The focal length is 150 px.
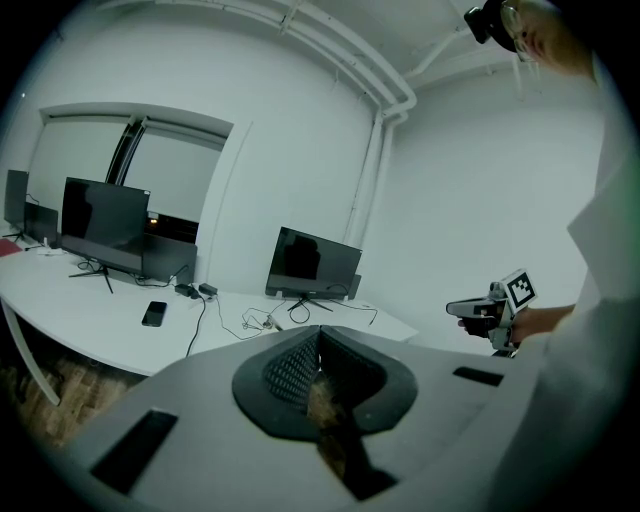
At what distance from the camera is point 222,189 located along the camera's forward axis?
2.504 feet

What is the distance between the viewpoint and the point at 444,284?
3.105 ft

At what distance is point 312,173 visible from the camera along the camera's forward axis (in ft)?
3.465

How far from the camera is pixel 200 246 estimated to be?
751 mm

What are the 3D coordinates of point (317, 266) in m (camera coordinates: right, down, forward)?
(-0.010, 0.082, 0.935)

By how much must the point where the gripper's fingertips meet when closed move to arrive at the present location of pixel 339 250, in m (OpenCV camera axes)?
(0.125, -0.072, 0.870)

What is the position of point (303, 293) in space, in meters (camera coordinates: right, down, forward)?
(-0.109, 0.280, 1.030)

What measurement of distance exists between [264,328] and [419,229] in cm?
137.6

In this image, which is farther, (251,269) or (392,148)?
(392,148)

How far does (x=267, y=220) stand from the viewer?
37.61 inches

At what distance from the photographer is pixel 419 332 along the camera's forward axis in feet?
3.310

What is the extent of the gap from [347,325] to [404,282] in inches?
27.95

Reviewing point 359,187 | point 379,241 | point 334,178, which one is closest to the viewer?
point 334,178

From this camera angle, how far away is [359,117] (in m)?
1.173

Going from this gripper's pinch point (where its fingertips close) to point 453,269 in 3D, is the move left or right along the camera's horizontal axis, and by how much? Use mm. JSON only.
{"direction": "right", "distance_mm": 996}

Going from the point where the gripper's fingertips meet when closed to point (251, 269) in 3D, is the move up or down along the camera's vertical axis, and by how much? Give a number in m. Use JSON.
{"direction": "down", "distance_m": 0.054}

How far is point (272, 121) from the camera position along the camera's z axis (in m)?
0.826

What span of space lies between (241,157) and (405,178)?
150.0 cm

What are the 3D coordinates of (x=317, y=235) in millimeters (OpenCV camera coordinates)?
(-13, -141, 1175)

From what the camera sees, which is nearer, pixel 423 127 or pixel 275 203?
pixel 275 203

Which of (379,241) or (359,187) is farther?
(379,241)

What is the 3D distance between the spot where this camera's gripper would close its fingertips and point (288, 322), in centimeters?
70.7

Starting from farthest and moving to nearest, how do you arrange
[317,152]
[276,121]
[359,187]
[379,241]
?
[379,241] > [359,187] > [317,152] > [276,121]

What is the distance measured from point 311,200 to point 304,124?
1.991 feet

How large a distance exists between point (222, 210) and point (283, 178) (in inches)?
17.69

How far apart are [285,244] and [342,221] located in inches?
25.55

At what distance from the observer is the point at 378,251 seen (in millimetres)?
1503
